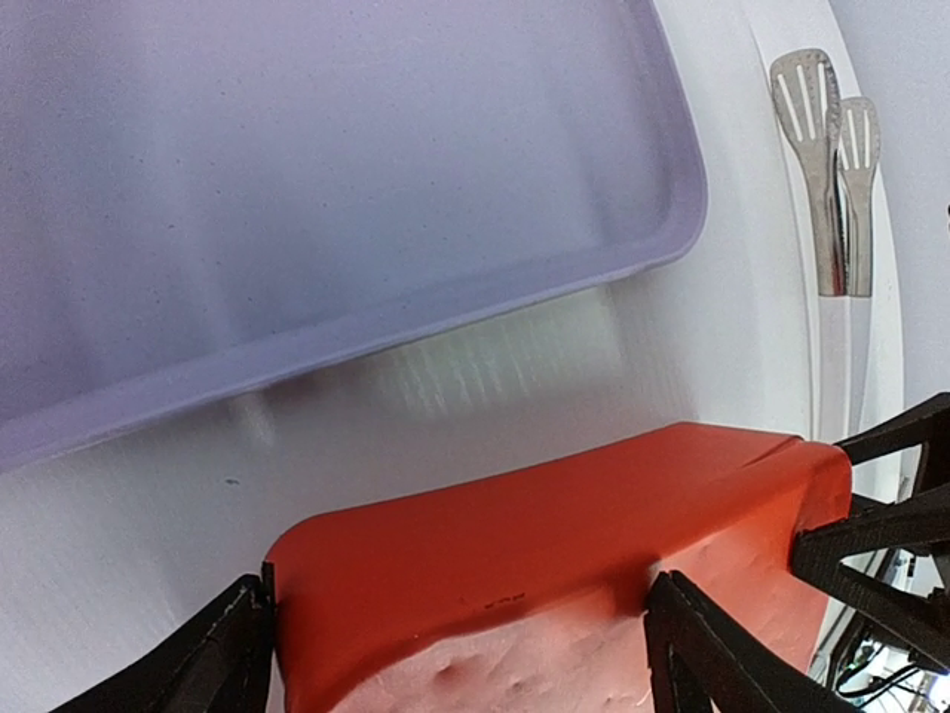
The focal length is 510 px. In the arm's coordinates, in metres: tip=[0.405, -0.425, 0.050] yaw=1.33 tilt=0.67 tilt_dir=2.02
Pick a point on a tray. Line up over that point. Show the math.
Tray: pixel (297, 223)
Spot straight below the gripper: (459, 609)
Offset right in the image ≈ -0.019 m
Offset up in the image ≈ 0.083 m
Image right, in the arm's axes = (cos(yaw), sin(yaw)) = (cos(1.33), sin(1.33)) = (0.238, 0.971)
Image up, in the arm's axes = (-sin(yaw), cos(yaw)) = (-0.971, 0.238)
Move = offset right × image right + offset up × image up = -0.019 × (0.238, 0.971) + 0.083 × (-0.971, 0.238) = (-0.085, 0.001) m
Goal = tip + move = (0.405, -0.425) + (-0.085, 0.001) = (0.320, -0.424) m
Distance to move = √((-0.085)² + 0.001²) = 0.085 m
Lined up to begin with (within 0.02 m)? 0.085 ≥ 0.02, so no
